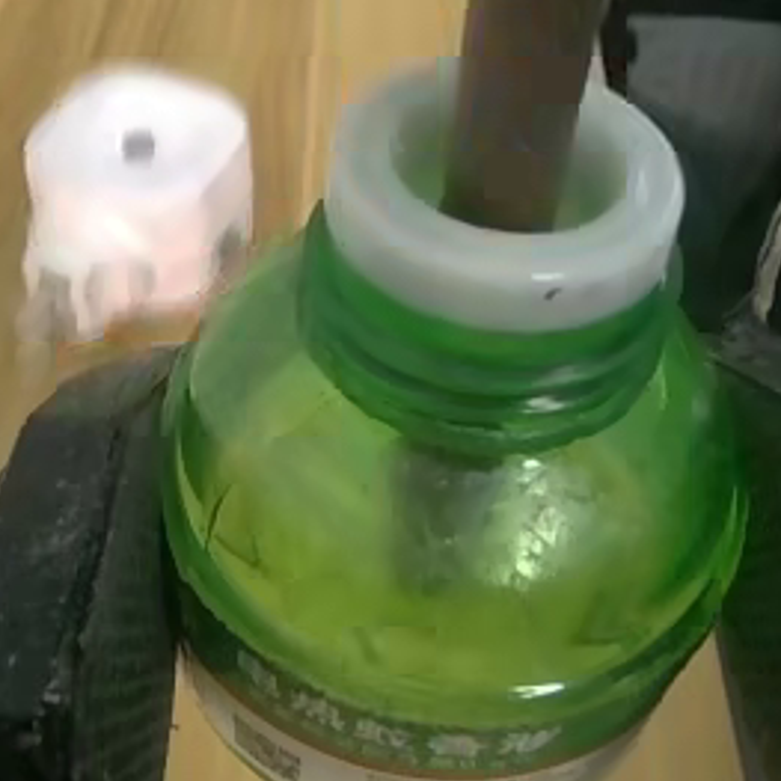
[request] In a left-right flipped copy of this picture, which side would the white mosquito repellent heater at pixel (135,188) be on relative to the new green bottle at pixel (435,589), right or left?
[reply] Right.
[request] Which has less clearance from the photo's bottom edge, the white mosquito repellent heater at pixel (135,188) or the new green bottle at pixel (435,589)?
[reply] The new green bottle.
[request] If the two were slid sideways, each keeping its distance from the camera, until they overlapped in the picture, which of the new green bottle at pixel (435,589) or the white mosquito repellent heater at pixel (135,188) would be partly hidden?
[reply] The white mosquito repellent heater.
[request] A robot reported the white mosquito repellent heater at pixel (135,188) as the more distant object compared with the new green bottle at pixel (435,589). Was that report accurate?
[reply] Yes.
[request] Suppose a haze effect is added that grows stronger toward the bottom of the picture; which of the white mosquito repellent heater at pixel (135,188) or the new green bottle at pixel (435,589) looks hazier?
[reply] The new green bottle.
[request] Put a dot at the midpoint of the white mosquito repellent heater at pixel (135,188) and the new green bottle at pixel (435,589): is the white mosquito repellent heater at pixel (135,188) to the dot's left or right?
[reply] Left.
